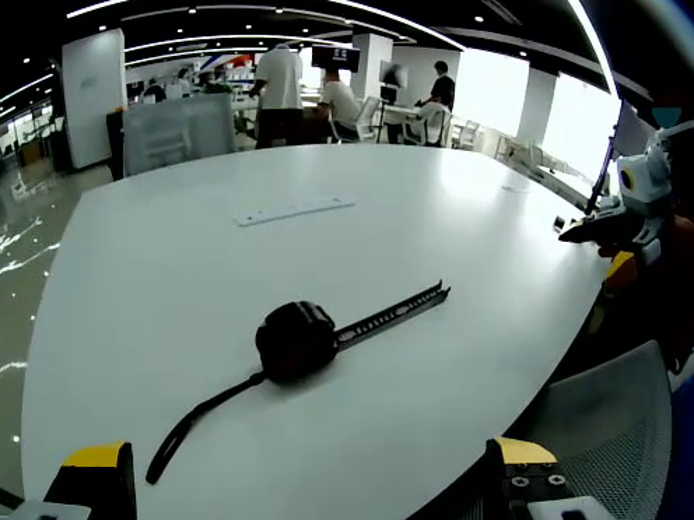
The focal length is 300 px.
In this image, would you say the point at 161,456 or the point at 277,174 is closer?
the point at 161,456

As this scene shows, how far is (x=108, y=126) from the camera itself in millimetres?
3611

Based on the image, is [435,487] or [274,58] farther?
[274,58]

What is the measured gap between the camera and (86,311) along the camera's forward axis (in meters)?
0.334

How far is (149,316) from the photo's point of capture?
352 mm

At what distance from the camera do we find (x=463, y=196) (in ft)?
3.058

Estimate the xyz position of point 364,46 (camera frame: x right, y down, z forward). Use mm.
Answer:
(460, -4403, 4945)

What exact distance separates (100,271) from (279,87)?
130.45 inches

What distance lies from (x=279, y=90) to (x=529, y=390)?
3.603 meters

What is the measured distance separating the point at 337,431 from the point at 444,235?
510 mm

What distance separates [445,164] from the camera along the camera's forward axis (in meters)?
1.283

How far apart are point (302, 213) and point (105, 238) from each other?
1.511ft

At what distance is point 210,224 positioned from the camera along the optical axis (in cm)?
57.4

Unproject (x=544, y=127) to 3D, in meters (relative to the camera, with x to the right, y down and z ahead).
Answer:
(3.484, -2.437, 4.000)

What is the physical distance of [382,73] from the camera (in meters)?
4.163

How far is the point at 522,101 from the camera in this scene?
414.6 centimetres

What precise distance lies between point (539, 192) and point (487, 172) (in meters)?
0.332

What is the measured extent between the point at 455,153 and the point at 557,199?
65.2 centimetres

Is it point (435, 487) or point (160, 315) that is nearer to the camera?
point (435, 487)

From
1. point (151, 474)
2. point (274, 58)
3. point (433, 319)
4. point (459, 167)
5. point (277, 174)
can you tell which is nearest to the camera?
point (151, 474)

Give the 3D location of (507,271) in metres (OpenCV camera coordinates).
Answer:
(0.348, 0.015, 0.579)

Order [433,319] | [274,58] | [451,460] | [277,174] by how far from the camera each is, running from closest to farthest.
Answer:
1. [451,460]
2. [433,319]
3. [277,174]
4. [274,58]

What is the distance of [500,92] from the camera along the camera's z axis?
441.0 centimetres
